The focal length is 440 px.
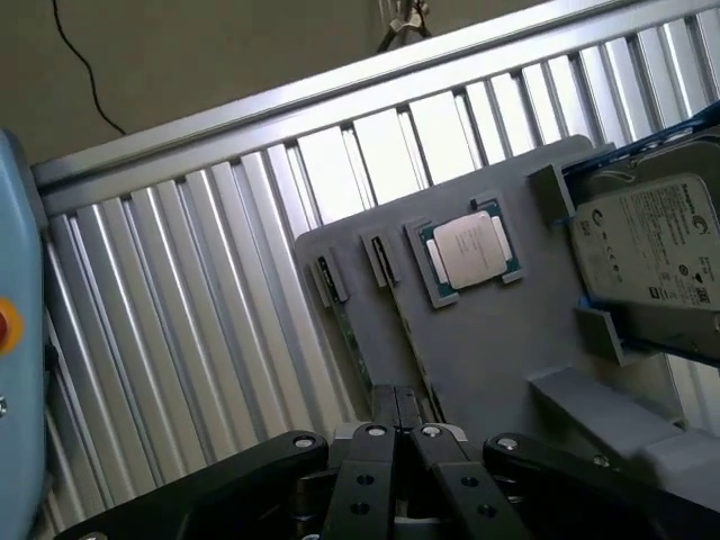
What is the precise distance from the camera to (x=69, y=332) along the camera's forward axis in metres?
0.309

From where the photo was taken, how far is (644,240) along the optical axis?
0.213 meters

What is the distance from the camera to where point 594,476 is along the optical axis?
0.088 metres

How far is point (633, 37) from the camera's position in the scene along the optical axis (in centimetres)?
29.9

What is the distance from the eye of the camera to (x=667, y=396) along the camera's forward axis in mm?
298

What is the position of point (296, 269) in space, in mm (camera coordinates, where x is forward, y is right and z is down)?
(304, -43, -4)

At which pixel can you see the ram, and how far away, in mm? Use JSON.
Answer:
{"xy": [327, 280], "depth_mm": 275}

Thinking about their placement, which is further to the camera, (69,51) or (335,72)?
(69,51)

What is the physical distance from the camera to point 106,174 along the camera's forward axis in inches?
11.98

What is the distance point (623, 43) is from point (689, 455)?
0.875 feet

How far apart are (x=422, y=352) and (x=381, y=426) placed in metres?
0.187

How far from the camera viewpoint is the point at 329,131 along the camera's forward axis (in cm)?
30.0

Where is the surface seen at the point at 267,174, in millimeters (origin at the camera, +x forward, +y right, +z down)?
(302, -63, -69)

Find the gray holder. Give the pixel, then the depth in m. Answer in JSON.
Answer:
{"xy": [496, 359], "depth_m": 0.295}

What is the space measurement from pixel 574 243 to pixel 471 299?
73 millimetres

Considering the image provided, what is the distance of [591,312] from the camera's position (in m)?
0.270

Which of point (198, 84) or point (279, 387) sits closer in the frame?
point (279, 387)

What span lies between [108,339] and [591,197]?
32.5cm

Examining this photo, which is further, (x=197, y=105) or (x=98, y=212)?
(x=197, y=105)
